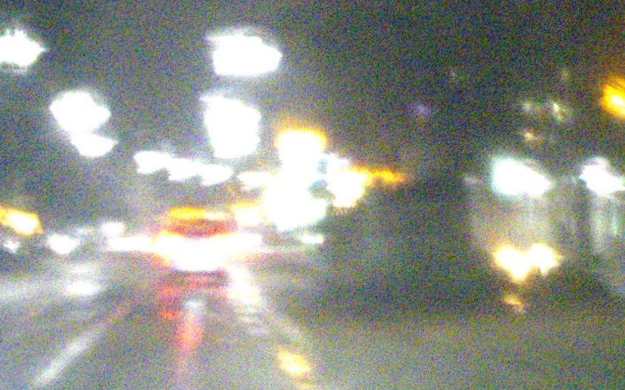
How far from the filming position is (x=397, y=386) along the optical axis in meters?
23.9

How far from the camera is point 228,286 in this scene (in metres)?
74.6

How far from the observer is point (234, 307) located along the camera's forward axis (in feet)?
245

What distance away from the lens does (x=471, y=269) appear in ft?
205

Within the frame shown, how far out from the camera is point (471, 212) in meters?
66.4

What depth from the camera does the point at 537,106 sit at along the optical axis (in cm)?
6629

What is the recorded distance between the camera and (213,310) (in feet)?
245
